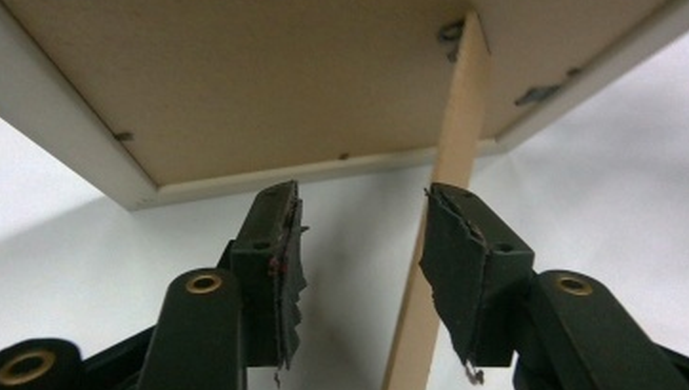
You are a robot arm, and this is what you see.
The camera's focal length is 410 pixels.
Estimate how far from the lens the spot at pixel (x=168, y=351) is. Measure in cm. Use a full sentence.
In this image, the depth of the spot at pixel (x=168, y=351) is roughly 5.3 centimetres.
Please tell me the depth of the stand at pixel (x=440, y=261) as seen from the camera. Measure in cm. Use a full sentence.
Seen from the camera, the stand at pixel (x=440, y=261) lies at a depth of 9.2 centimetres.
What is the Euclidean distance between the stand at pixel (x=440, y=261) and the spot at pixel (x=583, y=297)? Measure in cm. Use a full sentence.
The actual distance between the stand at pixel (x=440, y=261) and the spot at pixel (x=583, y=297) is close to 3.0 centimetres.
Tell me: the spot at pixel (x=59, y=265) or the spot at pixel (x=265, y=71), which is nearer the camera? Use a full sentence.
Of the spot at pixel (x=59, y=265) and the spot at pixel (x=265, y=71), nearest the camera position is the spot at pixel (x=265, y=71).
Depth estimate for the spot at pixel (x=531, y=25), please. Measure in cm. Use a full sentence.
From where the picture was taken, the spot at pixel (x=531, y=25) is about 14.9 centimetres away.
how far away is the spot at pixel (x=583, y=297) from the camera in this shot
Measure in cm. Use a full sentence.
From the viewpoint of this photo, the spot at pixel (x=583, y=297) is 6.8 centimetres away.
